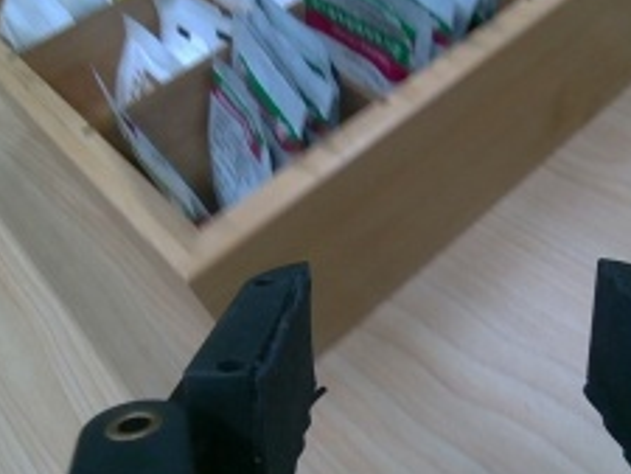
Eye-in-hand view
the surface at [565, 329] depth from viewpoint: 0.21 meters.
viewer distance to the surface at [12, 203]: 0.32 meters.
the surface at [301, 9] camera depth: 0.23 meters.
range to the surface at [593, 35]: 0.23 meters.
